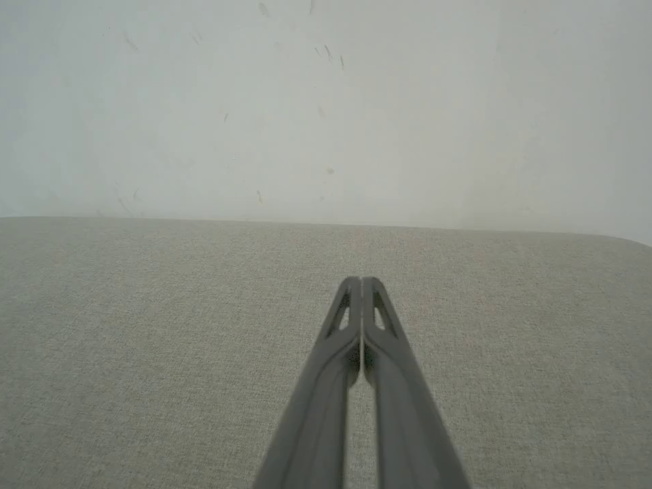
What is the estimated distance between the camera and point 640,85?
0.432 meters

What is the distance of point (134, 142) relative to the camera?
56.1 cm

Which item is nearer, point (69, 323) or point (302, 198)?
point (69, 323)

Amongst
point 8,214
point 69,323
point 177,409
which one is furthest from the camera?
point 8,214

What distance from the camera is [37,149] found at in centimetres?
58.3

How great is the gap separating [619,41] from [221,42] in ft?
1.765

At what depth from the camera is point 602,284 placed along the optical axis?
312 mm

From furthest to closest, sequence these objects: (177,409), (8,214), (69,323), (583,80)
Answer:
1. (8,214)
2. (583,80)
3. (69,323)
4. (177,409)

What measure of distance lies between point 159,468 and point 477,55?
556 millimetres

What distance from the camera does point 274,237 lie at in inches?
17.77

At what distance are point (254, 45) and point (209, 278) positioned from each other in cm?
32.4

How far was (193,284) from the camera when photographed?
36.9cm

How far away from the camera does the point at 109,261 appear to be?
42.9cm

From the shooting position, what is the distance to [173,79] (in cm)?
51.5

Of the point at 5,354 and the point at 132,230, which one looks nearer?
the point at 5,354

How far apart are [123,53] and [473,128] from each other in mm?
506

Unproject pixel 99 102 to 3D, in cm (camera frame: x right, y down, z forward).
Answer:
(-33.2, -20.8, 54.1)

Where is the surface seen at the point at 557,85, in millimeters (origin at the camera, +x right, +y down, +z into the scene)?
(325, -226, 449)

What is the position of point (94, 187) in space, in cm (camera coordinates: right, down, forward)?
(-38.0, -9.2, 59.9)

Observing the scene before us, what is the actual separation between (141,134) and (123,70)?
8.6 centimetres

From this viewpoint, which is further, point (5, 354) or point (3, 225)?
point (3, 225)

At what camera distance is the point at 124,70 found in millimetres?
518

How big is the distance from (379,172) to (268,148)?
0.175 m
